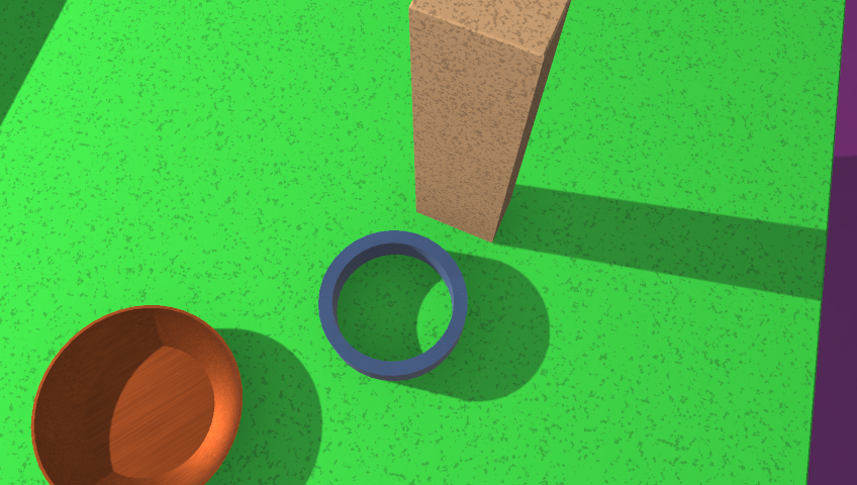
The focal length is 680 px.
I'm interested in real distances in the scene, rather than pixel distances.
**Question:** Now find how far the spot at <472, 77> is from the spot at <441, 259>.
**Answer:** around 16.6 cm

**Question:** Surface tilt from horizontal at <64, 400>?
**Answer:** around 39°

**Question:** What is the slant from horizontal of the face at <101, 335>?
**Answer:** around 44°

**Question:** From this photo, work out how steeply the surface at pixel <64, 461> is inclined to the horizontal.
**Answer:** around 42°

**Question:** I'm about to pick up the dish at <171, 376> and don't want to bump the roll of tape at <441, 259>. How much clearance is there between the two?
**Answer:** around 5.6 cm

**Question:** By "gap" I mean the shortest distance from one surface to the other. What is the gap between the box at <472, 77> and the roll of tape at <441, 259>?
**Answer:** around 2.2 cm

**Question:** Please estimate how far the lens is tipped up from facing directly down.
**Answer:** around 19°

